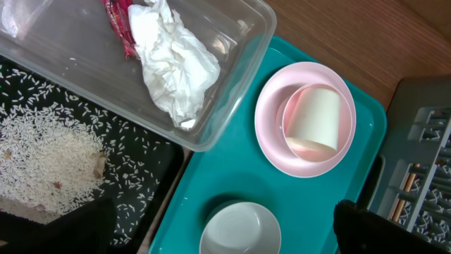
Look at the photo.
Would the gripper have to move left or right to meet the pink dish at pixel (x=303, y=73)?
right
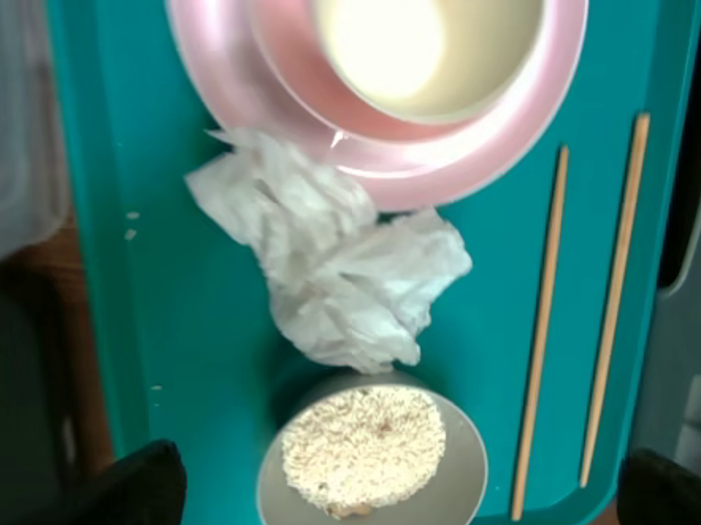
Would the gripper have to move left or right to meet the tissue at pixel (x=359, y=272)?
left
